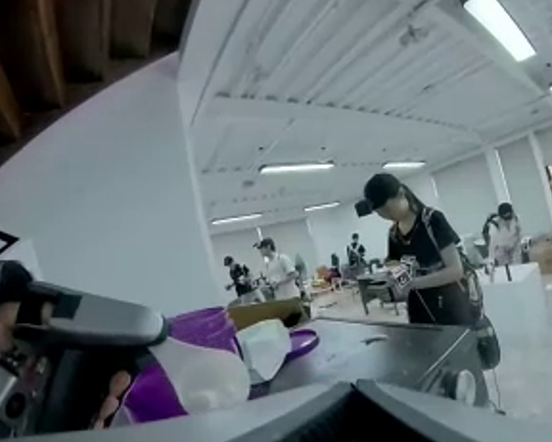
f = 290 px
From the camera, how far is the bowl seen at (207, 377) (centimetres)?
17.7 centimetres
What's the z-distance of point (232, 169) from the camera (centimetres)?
435.6 centimetres
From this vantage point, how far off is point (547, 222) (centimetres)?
329.1 centimetres
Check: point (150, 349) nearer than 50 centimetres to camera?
yes
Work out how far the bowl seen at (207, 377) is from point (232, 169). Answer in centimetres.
430.7 centimetres
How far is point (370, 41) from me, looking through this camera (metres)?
2.114 metres
